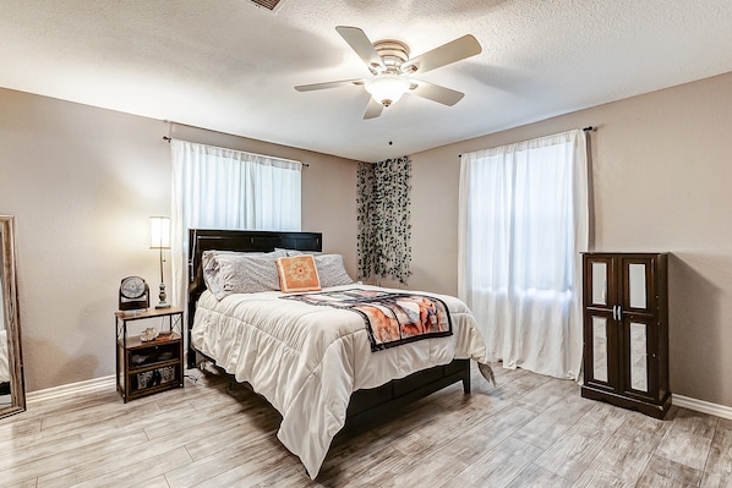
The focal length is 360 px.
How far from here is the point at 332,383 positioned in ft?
6.53

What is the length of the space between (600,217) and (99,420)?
4389 millimetres

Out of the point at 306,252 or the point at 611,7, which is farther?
the point at 306,252

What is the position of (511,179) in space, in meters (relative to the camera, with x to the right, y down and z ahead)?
(1.53, -0.69, 3.89)

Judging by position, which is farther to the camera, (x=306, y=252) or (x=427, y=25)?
(x=306, y=252)

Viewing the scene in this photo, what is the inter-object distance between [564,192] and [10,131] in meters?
4.77

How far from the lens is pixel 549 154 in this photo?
11.9 feet

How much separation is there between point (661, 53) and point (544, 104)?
0.93 meters

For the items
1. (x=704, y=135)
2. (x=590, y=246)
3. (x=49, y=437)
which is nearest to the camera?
(x=49, y=437)

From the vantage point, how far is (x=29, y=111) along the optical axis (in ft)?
9.60

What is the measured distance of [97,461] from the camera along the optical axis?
2.09m

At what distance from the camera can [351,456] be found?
2172 millimetres

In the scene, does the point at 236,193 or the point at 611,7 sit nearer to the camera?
the point at 611,7

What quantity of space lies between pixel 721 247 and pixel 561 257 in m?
1.10

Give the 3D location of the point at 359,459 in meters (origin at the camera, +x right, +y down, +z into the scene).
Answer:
(-0.04, 1.27, 2.15)

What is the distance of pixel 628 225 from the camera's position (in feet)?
10.4

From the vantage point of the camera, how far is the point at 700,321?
2840mm

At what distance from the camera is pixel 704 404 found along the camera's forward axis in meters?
2.80

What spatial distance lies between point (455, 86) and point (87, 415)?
3764 millimetres

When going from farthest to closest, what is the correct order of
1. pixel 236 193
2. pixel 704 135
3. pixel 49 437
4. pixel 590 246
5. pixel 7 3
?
pixel 236 193 > pixel 590 246 > pixel 704 135 > pixel 49 437 > pixel 7 3

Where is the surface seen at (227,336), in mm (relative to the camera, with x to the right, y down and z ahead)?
(-1109, 742, 2885)

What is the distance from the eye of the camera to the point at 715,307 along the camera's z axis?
278 centimetres

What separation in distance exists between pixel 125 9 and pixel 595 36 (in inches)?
105
